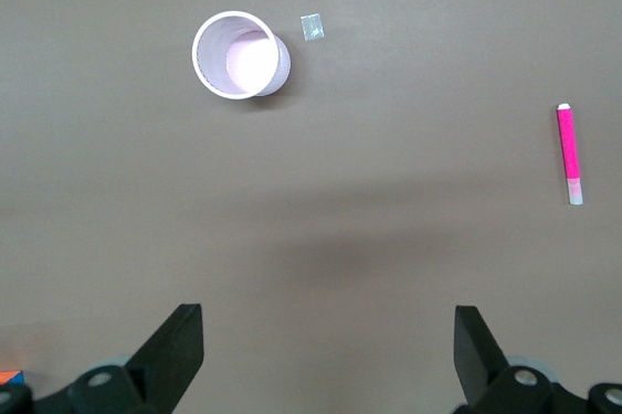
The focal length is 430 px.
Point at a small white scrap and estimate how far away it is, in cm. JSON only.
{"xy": [313, 30], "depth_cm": 52.8}
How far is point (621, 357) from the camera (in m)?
0.603
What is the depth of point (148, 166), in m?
0.557
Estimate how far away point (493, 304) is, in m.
0.589
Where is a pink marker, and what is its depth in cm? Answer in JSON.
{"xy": [566, 120], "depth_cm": 54.0}
